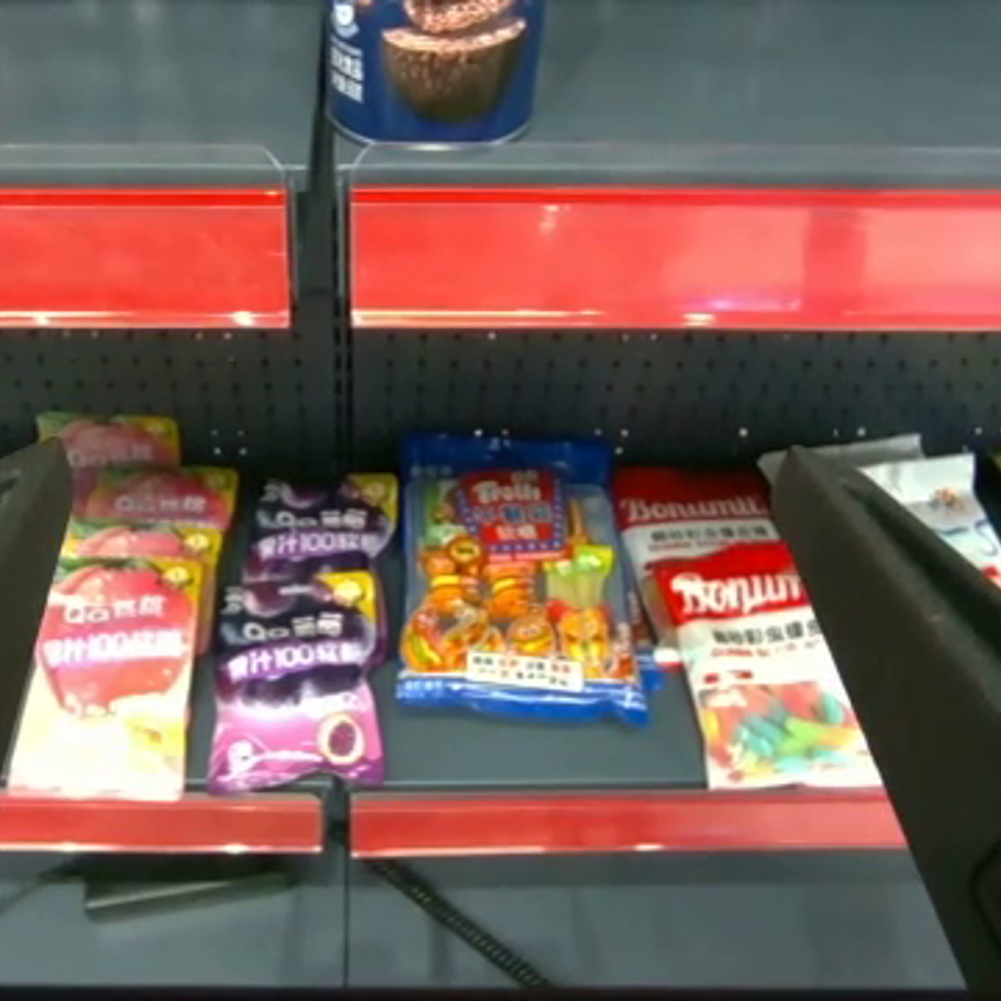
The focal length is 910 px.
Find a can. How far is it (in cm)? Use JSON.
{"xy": [432, 57], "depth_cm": 25.1}
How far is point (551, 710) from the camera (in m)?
0.593
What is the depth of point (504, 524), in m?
0.666
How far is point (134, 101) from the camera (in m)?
0.293
